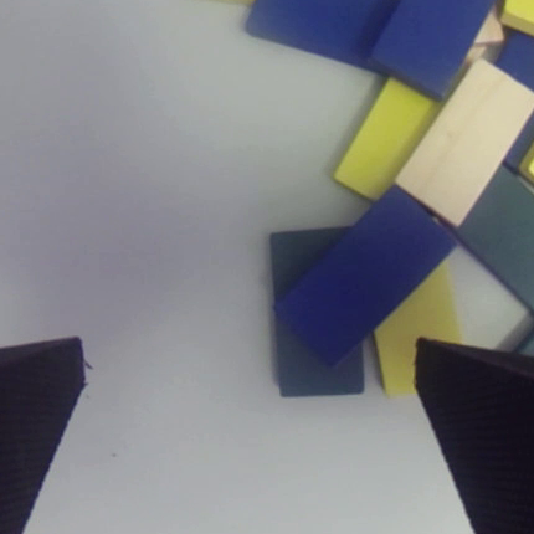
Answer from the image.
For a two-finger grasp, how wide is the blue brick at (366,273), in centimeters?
2.1cm.

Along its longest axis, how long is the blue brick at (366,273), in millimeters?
43mm.

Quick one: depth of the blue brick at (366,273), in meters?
0.131m.

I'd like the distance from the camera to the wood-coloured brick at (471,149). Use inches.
5.1in.

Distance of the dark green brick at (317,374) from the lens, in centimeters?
13.7cm.

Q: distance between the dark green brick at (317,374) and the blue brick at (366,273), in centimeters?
2.9cm.

